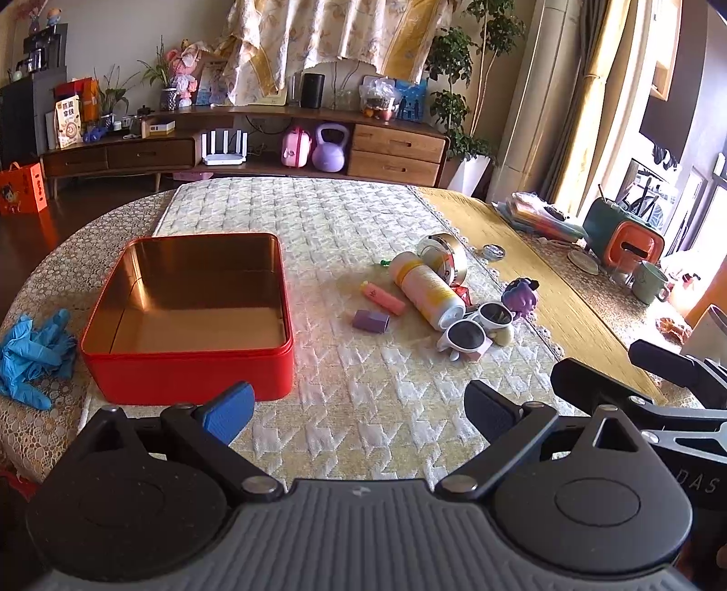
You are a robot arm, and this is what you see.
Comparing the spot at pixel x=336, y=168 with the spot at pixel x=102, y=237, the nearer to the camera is the spot at pixel x=102, y=237.
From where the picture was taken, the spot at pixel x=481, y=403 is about twelve centimetres away.
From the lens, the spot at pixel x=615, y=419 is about seven centimetres away.
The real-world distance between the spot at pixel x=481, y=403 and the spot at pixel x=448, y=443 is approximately eighteen centimetres.
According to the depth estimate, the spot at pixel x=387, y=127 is one hundred fifty-nine centimetres from the camera.
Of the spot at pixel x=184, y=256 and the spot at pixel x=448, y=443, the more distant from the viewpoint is the spot at pixel x=184, y=256.
